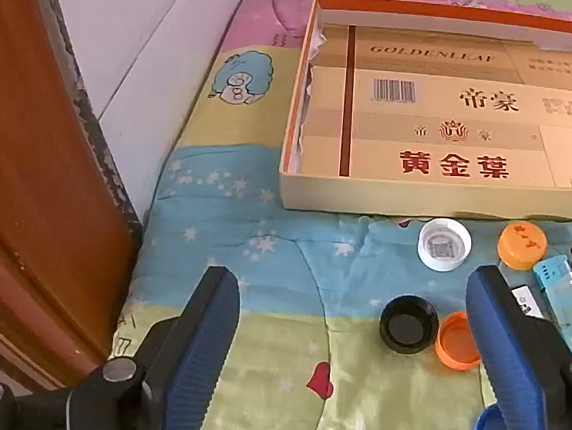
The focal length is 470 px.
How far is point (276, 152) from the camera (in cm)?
32.0
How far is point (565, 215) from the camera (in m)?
0.28
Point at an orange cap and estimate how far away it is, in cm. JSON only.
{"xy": [523, 244], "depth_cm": 26.3}
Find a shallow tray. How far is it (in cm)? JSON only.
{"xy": [484, 208], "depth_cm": 27.9}
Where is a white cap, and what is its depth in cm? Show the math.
Position in the image: (443, 244)
Endpoints: (417, 245), (471, 245)
Span in the image = 471 - 417 = 54 px
Physical span ≈ 3.2 cm
Distance from the camera = focal length · physical span / span in the image = 470 · 3.2 / 54 = 27.9 cm
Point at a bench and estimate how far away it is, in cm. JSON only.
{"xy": [237, 416], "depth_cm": 19.5}
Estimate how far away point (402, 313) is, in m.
0.24
